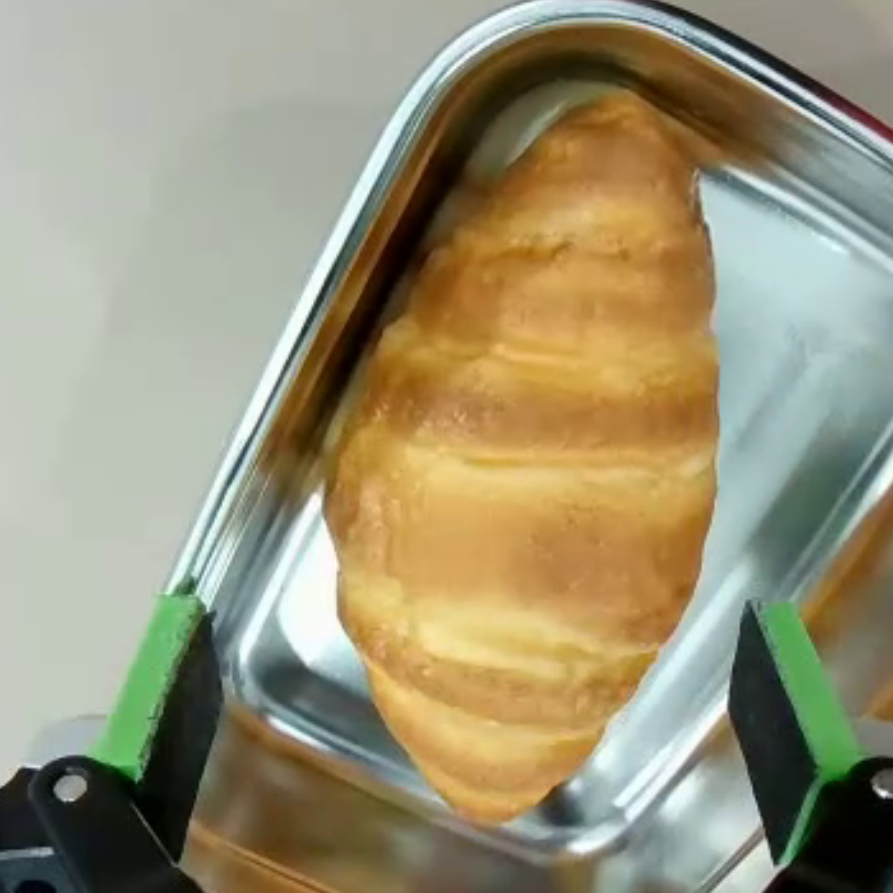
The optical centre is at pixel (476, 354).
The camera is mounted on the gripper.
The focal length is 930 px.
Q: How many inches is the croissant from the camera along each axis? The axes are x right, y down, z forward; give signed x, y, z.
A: 0.3, 0.5, 5.5
